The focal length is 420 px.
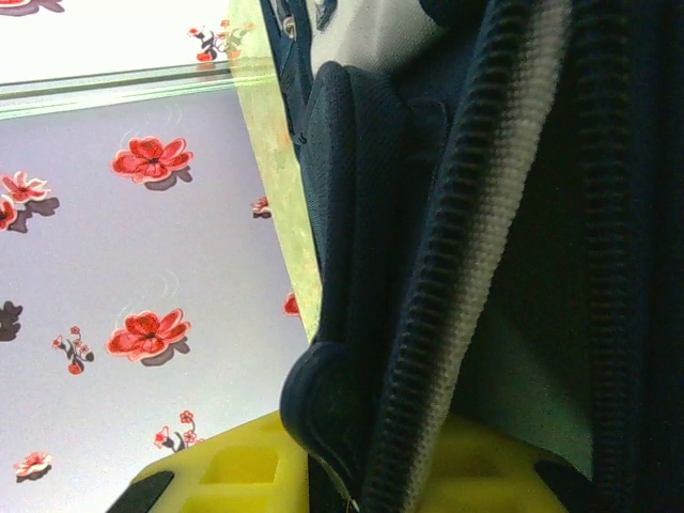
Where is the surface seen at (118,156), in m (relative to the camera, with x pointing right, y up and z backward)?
(-0.352, 0.156, -0.641)

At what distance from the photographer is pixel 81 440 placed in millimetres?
607

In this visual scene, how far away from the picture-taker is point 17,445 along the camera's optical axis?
57.8 centimetres

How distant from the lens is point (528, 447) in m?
0.067

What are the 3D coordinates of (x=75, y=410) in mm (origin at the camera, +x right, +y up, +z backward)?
(-397, -226, -606)

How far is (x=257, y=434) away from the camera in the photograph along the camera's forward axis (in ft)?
0.244

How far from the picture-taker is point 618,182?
5.4cm

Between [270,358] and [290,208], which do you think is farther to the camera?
[270,358]

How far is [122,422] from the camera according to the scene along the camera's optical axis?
627 millimetres

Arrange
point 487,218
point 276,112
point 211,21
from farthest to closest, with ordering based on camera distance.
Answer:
point 211,21
point 276,112
point 487,218

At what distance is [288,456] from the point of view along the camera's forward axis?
6.7cm

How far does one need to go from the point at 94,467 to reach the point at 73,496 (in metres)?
0.044

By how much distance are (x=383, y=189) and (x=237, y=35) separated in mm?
550

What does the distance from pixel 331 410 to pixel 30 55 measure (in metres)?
0.673

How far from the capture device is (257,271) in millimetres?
709

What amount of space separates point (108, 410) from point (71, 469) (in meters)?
0.091

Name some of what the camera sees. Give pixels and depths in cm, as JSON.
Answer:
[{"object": "backpack", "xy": [470, 267], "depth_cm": 5.4}]
